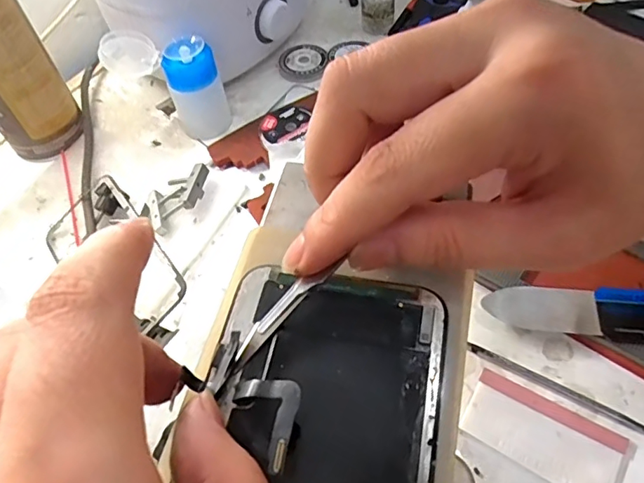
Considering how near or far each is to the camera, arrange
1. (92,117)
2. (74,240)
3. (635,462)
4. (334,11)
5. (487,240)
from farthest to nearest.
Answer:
(334,11) → (92,117) → (74,240) → (635,462) → (487,240)

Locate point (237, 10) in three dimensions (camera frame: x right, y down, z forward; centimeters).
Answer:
(-6.9, -18.9, 42.0)

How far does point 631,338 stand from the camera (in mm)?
296

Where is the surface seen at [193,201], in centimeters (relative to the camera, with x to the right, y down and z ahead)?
(-9.6, -3.0, 38.5)

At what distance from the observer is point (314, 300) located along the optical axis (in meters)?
0.17

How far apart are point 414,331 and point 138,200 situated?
0.970 feet

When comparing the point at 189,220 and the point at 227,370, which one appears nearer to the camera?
the point at 227,370

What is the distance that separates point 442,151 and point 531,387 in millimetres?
218

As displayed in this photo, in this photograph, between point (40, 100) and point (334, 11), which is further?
point (334, 11)

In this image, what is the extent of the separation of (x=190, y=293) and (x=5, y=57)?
22.0 cm

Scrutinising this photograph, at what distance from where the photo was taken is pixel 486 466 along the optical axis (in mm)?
200

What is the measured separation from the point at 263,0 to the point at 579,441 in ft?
1.29

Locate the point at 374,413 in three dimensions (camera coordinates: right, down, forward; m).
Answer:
(0.015, 0.049, 0.146)

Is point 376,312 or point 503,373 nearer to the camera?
point 376,312

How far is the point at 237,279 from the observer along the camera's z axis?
6.90 inches

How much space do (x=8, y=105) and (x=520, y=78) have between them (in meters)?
0.40

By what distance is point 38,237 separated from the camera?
0.38 m

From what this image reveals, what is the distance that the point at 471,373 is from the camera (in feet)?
1.00

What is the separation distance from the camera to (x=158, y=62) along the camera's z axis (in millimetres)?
399

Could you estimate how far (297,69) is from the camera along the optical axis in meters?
0.48

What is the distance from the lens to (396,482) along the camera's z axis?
136 mm

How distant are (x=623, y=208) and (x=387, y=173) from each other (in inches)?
2.57

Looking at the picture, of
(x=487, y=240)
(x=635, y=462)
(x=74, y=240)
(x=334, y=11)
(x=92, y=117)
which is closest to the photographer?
(x=487, y=240)
